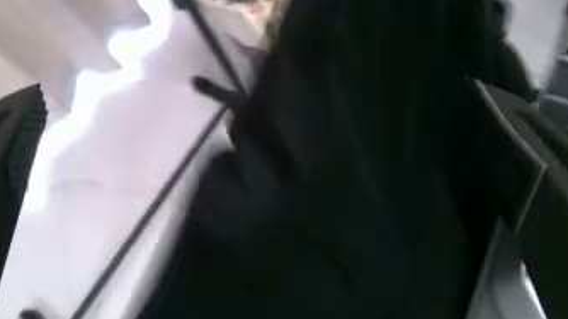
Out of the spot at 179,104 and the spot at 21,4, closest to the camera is the spot at 21,4.
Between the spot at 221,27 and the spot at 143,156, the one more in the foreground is the spot at 221,27.
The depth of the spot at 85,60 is 4.8 feet.
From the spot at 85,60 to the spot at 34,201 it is 1.3 feet.
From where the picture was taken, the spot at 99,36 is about 4.7 feet away.
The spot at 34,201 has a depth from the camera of 4.6 feet.
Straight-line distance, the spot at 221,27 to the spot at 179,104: 1.5 feet.
